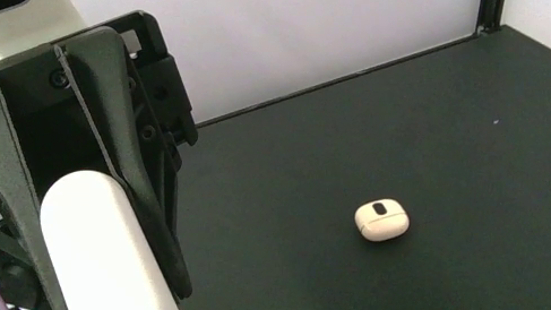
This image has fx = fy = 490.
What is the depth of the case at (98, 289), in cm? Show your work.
Physical span ≈ 2.3 cm
Endpoints: (65, 301), (158, 269)
Apparent span = √((158 - 65)² + (301 - 269)²) = 98 px
Distance = focal length · physical span / apparent span = 490 · 2.3 / 98 = 11.5 cm
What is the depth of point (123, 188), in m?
0.144
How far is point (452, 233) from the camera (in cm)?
52.1
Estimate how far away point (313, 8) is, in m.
0.772
